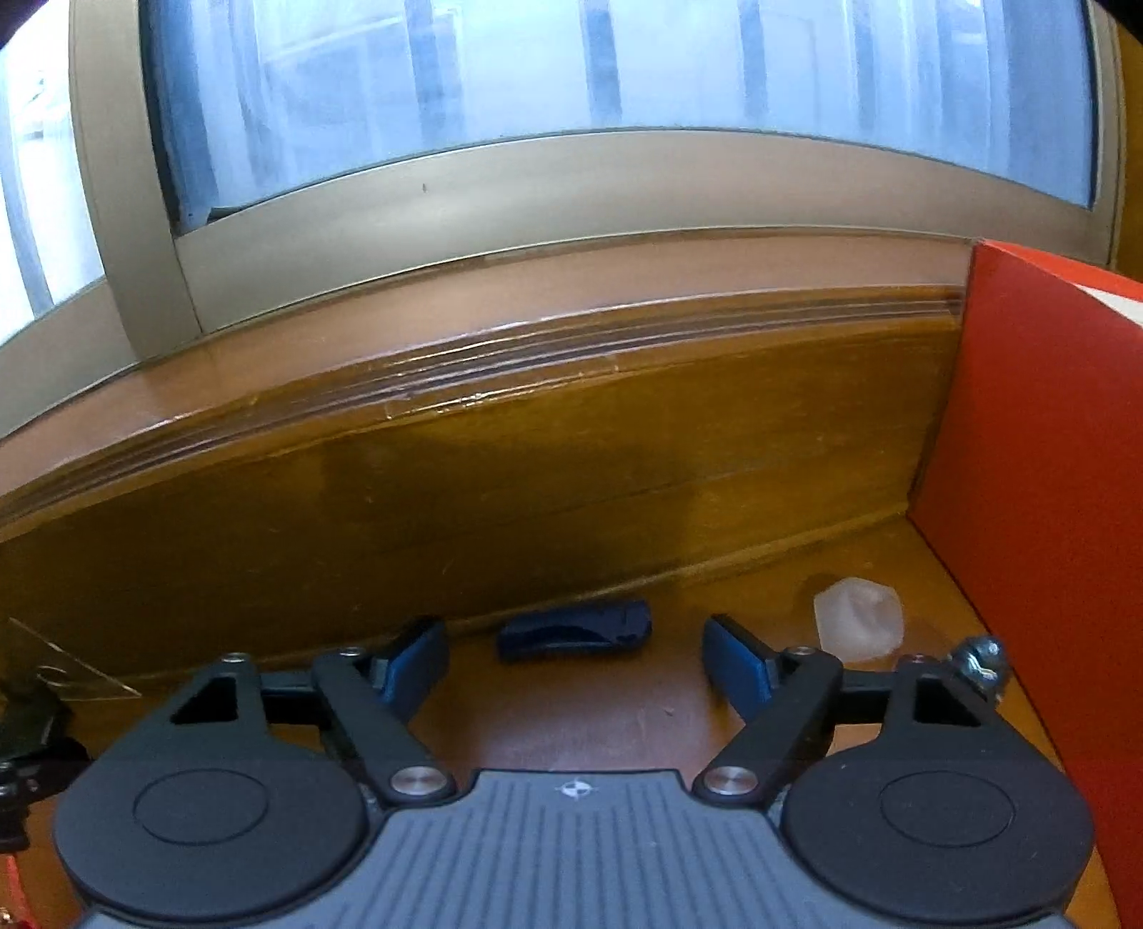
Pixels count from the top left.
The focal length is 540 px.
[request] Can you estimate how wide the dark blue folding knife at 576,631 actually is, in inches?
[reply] about 0.6 inches
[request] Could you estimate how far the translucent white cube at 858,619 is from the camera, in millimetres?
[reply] about 150 millimetres
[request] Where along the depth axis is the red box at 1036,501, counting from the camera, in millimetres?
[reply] about 123 millimetres
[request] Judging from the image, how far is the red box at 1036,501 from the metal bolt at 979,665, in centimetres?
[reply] about 5.7 centimetres
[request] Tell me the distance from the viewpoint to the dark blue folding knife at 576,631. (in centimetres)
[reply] about 16.3 centimetres
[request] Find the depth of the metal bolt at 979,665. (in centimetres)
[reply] about 11.6 centimetres
